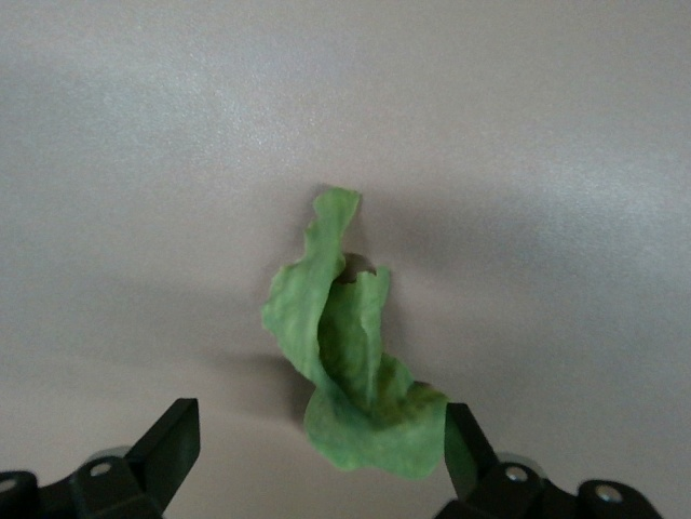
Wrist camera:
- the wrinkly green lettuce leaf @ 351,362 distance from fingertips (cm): 2.6
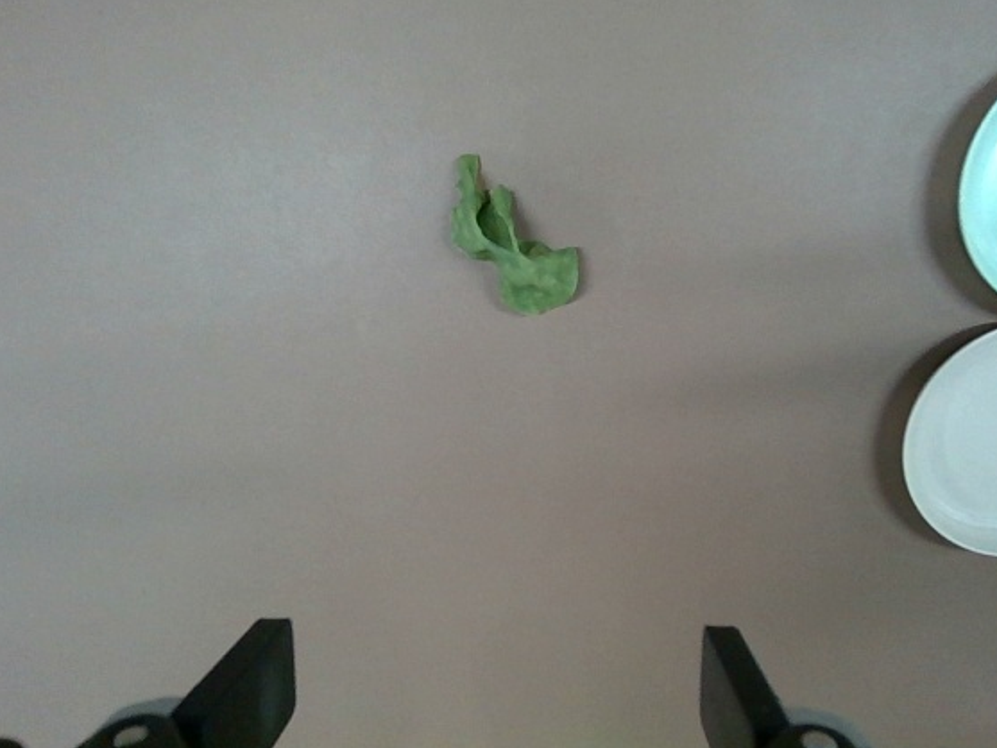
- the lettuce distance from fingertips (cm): 37.6
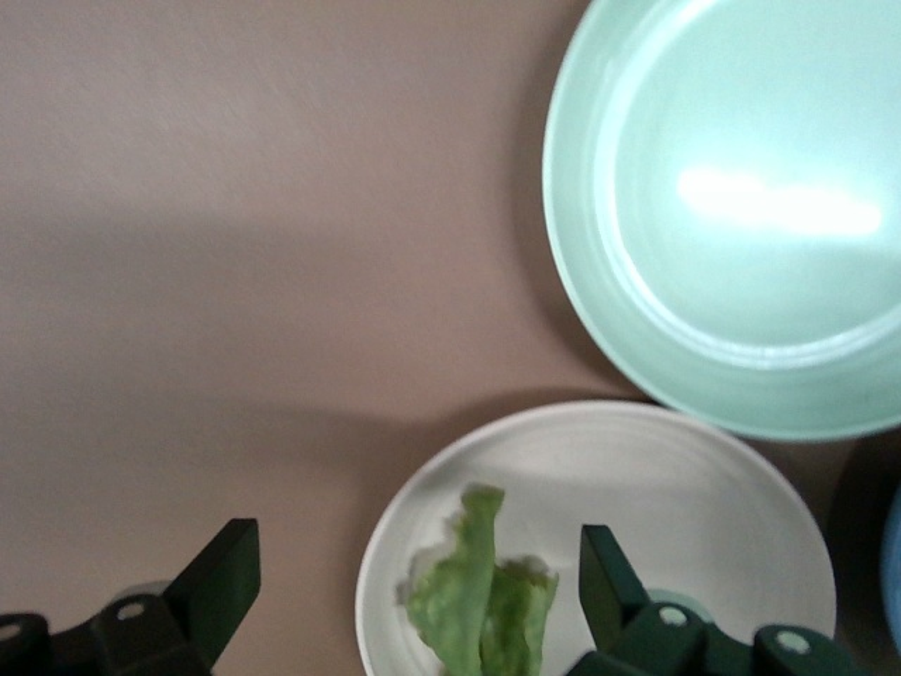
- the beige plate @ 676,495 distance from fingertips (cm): 12.3
